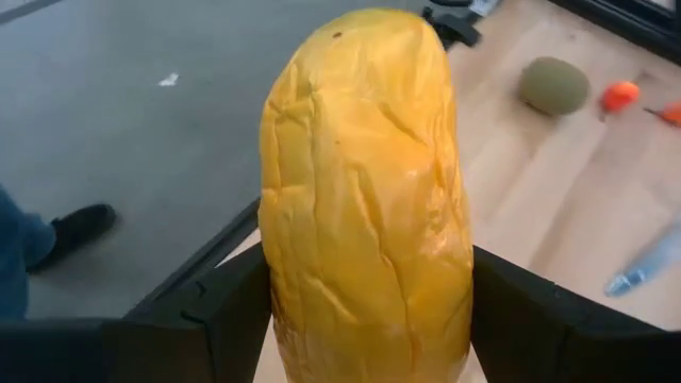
wrist cam up-down from the gripper's centerline to the kiwi at (554, 83)	up by 4 centimetres
hand-frame displacement to the long yellow-orange fruit at (365, 216)	left by 0 centimetres, then up by 3 centimetres, then back by 3 centimetres
the kiwi at (554, 83) depth along approach from the fingertips	28 centimetres
left or right from the jaws to the kiwi at (554, 83)	right
